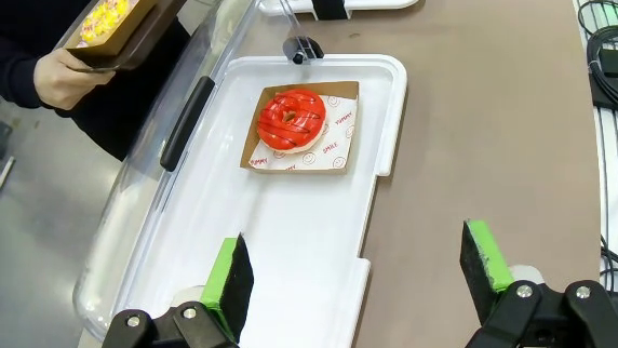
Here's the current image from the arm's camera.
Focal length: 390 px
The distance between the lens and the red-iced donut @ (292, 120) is 50.0 centimetres.
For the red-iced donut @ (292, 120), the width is 8.7 centimetres.
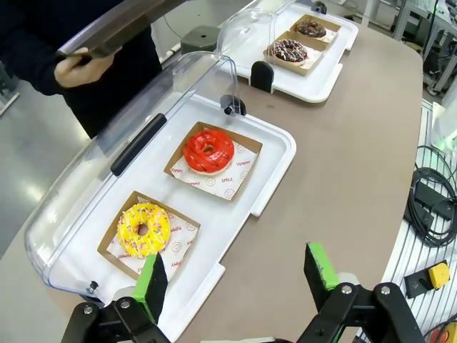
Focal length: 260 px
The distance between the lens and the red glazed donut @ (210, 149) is 48.8 centimetres.
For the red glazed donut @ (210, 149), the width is 9.2 centimetres.
